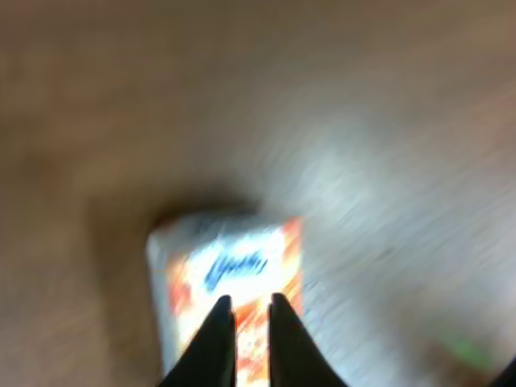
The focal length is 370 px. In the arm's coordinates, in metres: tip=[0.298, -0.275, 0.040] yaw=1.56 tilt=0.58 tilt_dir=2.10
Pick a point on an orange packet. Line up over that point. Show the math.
Orange packet: pixel (221, 261)
Spot straight below the gripper: (210, 274)
Error right in the image ≈ 0.004 m
Error up in the image ≈ 0.004 m
Image right, in the arm's axes = (cos(yaw), sin(yaw)) = (cos(1.56), sin(1.56)) = (0.011, 1.000)
Image up, in the arm's axes = (-sin(yaw), cos(yaw)) = (-1.000, 0.011)
Move = error right * image right + error up * image up = 0.004 * (0.011, 1.000) + 0.004 * (-1.000, 0.011) = (-0.004, 0.004) m
New position = tip + move = (0.298, -0.275) + (-0.004, 0.004) = (0.294, -0.271) m
Distance to move = sqrt((-0.004)^2 + 0.004^2) = 0.006 m
Lined up to begin with (within 0.02 m)? 0.006 < 0.02, so yes
